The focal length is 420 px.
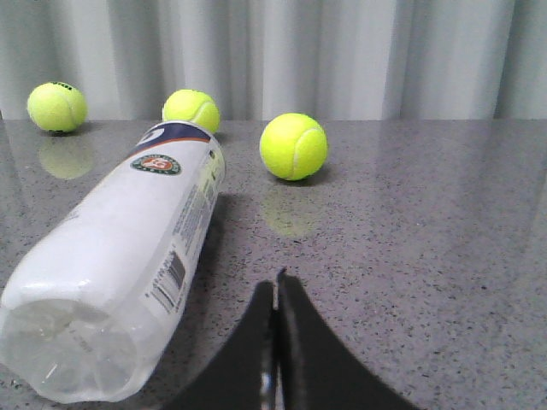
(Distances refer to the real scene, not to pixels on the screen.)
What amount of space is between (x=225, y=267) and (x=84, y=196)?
0.180 m

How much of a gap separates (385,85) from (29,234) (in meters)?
0.512

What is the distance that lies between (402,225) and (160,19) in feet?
1.524

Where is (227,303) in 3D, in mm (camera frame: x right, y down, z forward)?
(-25, 64, 250)

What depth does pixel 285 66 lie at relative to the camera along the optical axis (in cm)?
61.5

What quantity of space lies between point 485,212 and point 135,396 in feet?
1.039

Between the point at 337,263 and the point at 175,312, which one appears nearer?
the point at 175,312

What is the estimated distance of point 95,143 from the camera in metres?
0.537

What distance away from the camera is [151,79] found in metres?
0.630

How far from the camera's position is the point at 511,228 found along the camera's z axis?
1.132ft

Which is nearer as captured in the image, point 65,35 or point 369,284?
point 369,284

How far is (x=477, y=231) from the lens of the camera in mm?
339

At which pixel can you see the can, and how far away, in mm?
[129, 257], 179 mm

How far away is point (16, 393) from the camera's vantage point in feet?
0.626

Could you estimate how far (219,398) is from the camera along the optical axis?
64 millimetres

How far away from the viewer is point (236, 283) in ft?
0.877

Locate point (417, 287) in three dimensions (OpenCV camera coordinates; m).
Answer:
(0.093, 0.058, 0.267)
